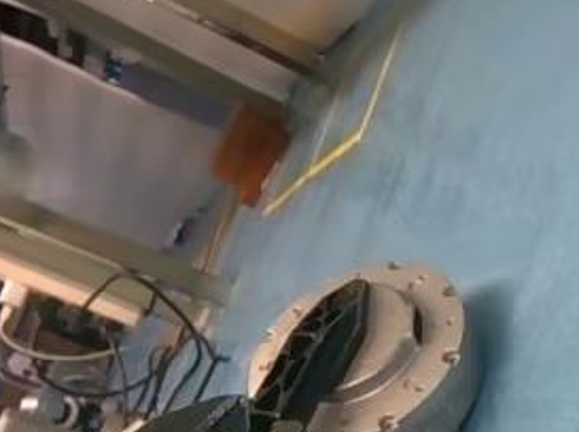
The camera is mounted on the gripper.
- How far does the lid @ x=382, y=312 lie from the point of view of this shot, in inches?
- 12.8 in
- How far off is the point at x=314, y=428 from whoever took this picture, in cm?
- 30.8 cm
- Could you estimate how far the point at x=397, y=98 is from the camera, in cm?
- 64.3 cm
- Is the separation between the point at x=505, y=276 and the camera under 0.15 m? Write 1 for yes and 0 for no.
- 0
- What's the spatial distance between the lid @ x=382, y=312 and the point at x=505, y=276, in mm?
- 59 mm
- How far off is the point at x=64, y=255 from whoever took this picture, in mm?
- 926 mm
